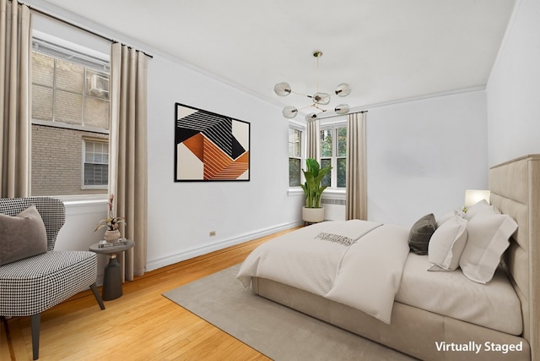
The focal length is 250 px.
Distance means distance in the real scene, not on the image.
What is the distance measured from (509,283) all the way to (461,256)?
0.26 metres

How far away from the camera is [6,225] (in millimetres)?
1751

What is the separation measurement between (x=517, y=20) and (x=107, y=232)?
4188 millimetres

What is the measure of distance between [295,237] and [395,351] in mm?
1139

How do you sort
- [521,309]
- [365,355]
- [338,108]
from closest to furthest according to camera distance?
[521,309]
[365,355]
[338,108]

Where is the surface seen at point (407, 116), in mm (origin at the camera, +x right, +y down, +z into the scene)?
(2610, -1213, 4789)

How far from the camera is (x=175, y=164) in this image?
332 cm

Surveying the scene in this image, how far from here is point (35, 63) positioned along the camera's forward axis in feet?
8.00

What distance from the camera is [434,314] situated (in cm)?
153

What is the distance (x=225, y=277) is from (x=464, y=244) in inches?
87.9

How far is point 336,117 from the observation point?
580cm

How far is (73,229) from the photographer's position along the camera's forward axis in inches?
97.7

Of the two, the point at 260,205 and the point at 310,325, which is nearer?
the point at 310,325

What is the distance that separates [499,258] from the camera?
1495mm

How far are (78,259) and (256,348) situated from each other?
150cm

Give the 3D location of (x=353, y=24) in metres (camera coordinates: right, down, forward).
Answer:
(0.83, -1.53, 2.50)

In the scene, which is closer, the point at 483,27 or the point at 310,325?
the point at 310,325

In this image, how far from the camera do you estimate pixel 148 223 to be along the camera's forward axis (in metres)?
3.05

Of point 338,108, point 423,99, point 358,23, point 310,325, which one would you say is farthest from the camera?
point 423,99

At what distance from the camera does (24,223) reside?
184 centimetres

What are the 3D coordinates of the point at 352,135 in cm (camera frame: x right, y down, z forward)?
(173, -94, 533)

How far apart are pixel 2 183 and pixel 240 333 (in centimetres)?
223
